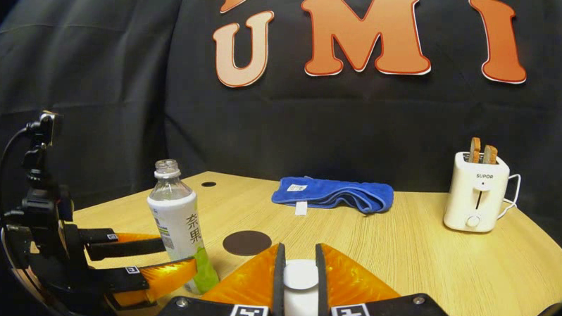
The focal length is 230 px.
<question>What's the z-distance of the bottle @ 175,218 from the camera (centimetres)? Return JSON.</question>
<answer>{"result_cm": 20.1}</answer>
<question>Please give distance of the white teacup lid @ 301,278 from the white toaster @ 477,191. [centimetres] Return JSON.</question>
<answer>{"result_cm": 36.9}</answer>
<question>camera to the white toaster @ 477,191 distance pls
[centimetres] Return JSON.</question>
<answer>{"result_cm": 27.7}</answer>
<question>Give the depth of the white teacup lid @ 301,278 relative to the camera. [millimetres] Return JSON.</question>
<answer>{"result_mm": 109}</answer>
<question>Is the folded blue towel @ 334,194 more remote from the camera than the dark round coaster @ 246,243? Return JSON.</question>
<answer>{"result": true}</answer>
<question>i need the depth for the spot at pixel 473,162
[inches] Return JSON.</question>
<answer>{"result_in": 13.0}</answer>
